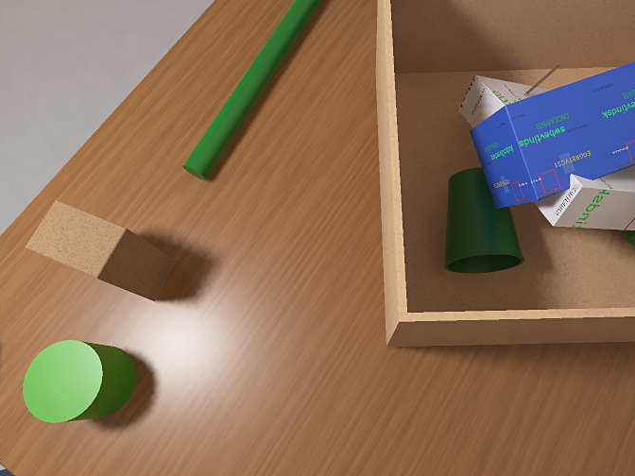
From the lens, the box @ (576, 133) is about 30 centimetres away.
From the camera's viewpoint, the farther of the cylinder @ (78, 382) and the spot at (148, 316) is the spot at (148, 316).
The distance between the lens and the spot at (172, 278) is 45 centimetres.
The straight-line distance between the spot at (172, 278) and the cylinder @ (78, 382) is 12 centimetres.
By my estimate, the spot at (2, 99) is 135 centimetres from the camera.
Between the box @ (576, 133) and the spot at (368, 358), the distance is 25 centimetres.
By my estimate, the spot at (521, 96) is 40 centimetres from the camera.
